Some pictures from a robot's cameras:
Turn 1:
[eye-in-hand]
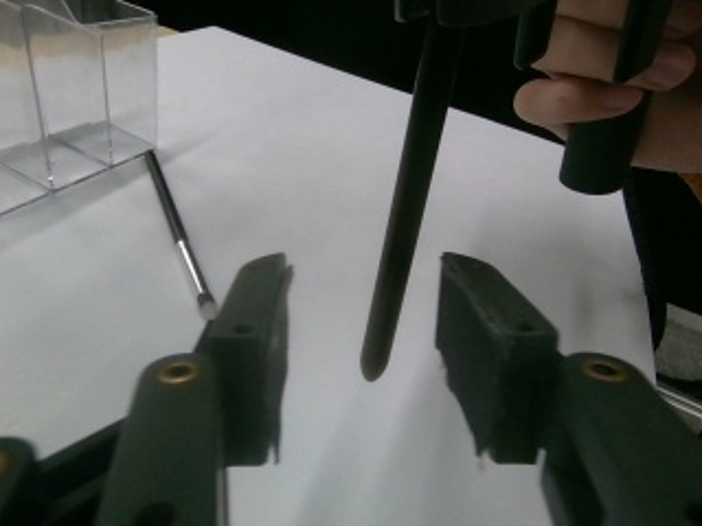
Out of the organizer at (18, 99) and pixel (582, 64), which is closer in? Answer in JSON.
{"value": "pixel (582, 64)"}
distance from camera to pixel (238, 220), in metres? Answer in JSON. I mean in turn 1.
{"value_m": 0.273}
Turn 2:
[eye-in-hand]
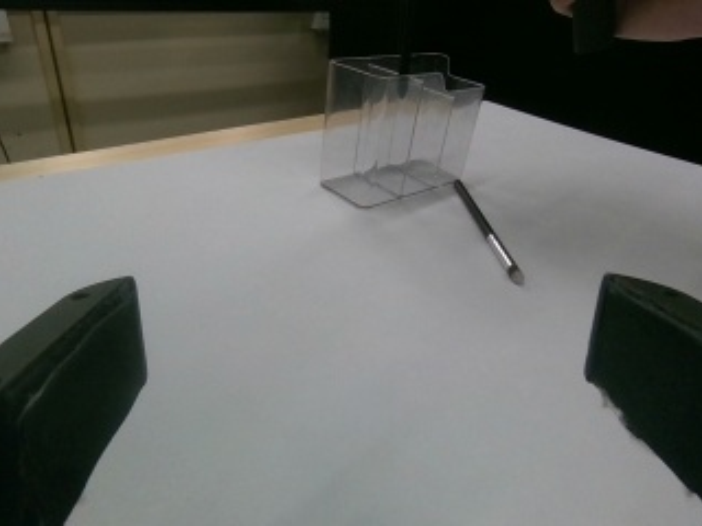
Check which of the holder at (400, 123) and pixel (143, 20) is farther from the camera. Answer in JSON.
{"value": "pixel (143, 20)"}
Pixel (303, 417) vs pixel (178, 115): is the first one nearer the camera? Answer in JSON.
{"value": true}
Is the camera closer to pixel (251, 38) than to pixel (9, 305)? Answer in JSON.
{"value": false}
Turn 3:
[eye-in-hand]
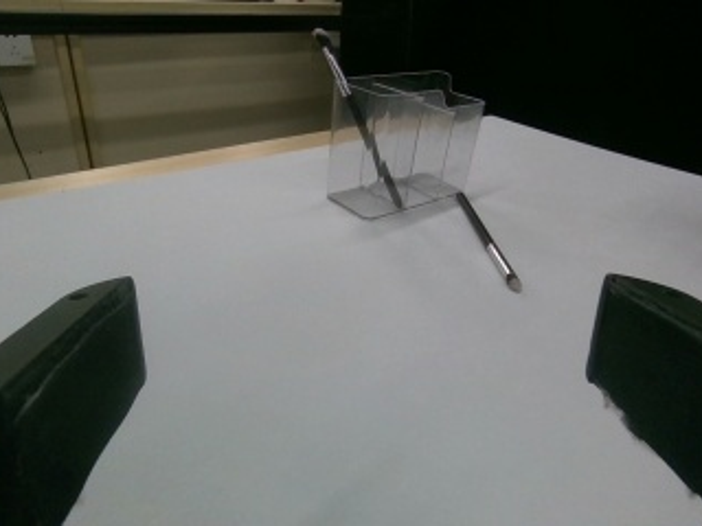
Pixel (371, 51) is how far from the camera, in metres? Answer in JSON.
{"value_m": 1.342}
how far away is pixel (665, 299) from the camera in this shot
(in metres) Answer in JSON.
{"value_m": 0.082}
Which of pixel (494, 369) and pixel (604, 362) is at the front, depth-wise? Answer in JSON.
{"value": "pixel (604, 362)"}
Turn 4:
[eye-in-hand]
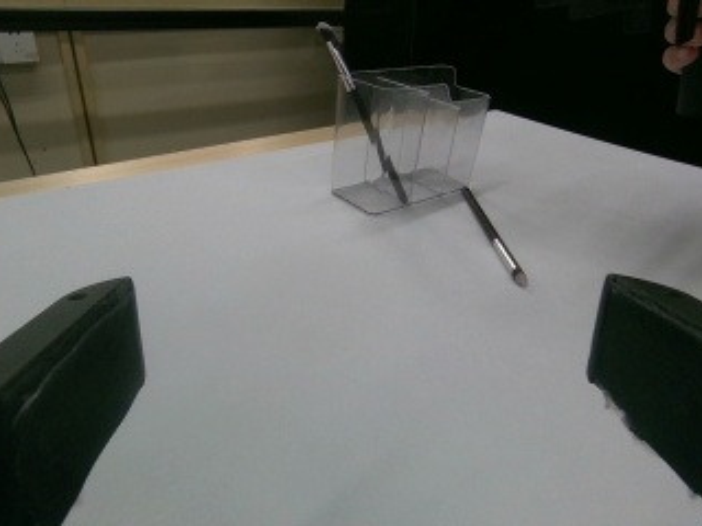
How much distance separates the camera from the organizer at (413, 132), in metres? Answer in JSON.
{"value_m": 0.368}
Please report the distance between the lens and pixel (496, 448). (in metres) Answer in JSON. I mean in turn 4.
{"value_m": 0.208}
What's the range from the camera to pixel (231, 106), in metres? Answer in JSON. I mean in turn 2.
{"value_m": 1.615}
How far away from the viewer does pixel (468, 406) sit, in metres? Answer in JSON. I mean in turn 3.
{"value_m": 0.231}
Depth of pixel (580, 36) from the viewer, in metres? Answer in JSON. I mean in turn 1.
{"value_m": 0.158}
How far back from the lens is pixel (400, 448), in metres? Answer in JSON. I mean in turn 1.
{"value_m": 0.184}
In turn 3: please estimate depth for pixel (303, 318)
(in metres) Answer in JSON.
{"value_m": 0.274}
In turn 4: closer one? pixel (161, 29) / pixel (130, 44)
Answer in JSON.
{"value": "pixel (161, 29)"}
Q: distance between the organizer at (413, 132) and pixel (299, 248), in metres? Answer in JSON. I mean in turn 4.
{"value_m": 0.127}
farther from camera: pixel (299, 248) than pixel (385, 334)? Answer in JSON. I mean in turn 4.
{"value": true}
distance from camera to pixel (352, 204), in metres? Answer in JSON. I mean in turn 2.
{"value_m": 0.379}
